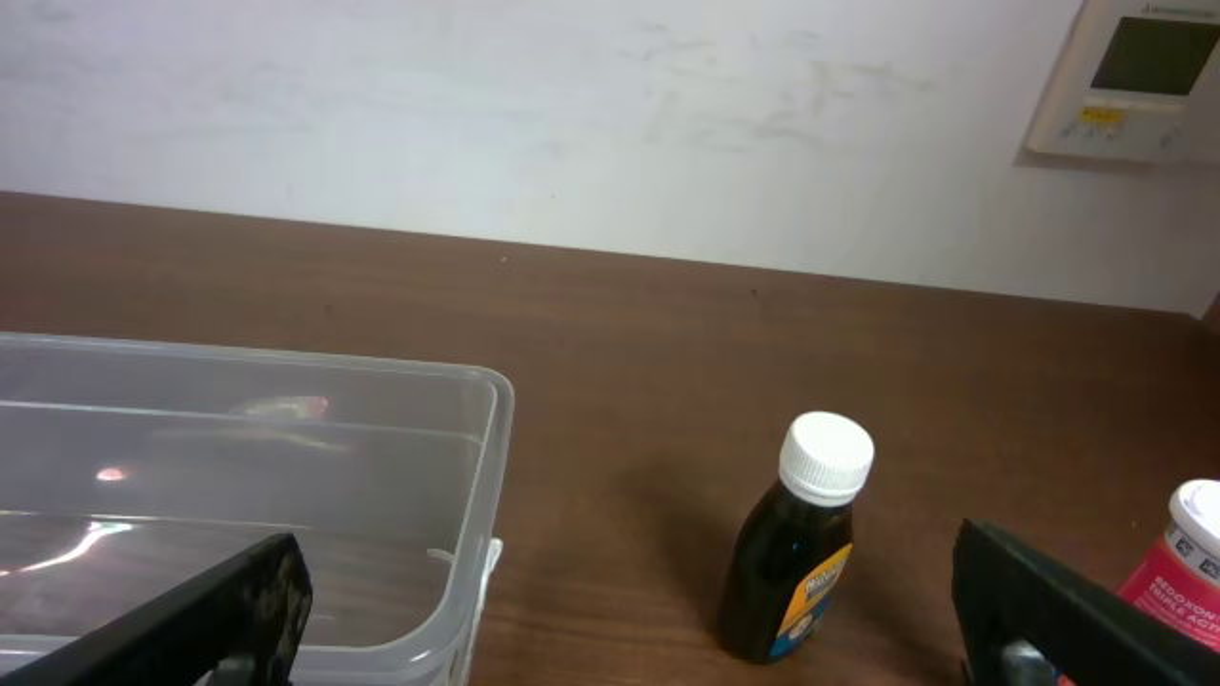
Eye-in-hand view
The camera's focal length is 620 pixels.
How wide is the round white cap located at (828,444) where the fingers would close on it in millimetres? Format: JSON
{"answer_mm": 29}
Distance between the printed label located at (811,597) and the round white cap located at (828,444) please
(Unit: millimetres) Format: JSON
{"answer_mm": 71}
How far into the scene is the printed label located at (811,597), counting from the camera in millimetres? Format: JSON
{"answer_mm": 241}
